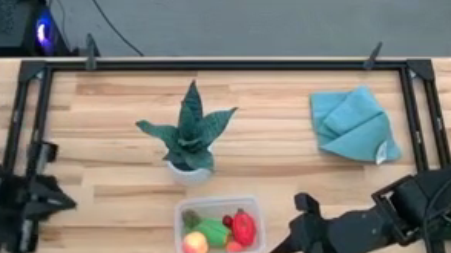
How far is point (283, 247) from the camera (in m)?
0.78
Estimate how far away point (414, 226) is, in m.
0.66
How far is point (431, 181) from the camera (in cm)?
66.5
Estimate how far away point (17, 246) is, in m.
0.77
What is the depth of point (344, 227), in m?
0.63
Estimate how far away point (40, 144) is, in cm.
78.7
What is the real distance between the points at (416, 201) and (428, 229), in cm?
3.9
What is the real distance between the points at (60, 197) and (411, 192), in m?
0.51
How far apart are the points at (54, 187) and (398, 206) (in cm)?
52.4
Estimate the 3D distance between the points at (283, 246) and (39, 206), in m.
0.39
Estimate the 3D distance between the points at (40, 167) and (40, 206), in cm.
6.6
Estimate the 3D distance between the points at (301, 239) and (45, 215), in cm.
41.1
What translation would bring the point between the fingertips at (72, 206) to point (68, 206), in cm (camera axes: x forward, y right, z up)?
-0.4, -0.6, 0.1
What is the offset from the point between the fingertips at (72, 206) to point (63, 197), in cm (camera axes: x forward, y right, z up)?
0.5, -1.6, 1.4
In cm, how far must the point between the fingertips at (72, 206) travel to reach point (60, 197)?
2.4
